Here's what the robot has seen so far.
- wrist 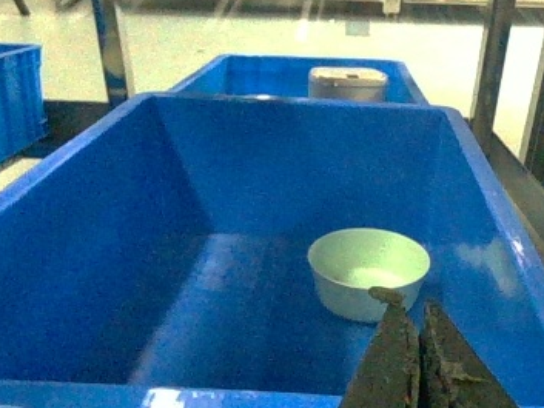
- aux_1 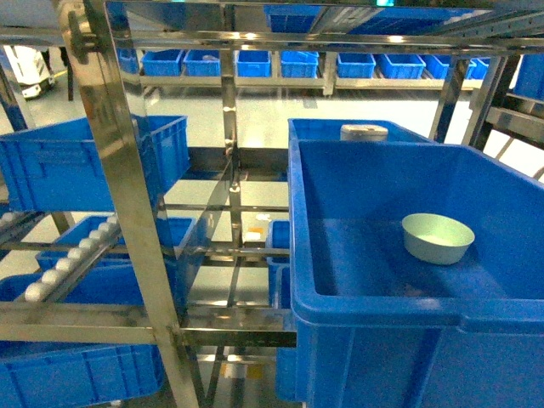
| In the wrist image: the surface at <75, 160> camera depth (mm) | 518 |
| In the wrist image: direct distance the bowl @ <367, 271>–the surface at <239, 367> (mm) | 189 |
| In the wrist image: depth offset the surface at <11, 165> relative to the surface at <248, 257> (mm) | 321 |
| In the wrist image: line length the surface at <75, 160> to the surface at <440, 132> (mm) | 384 |
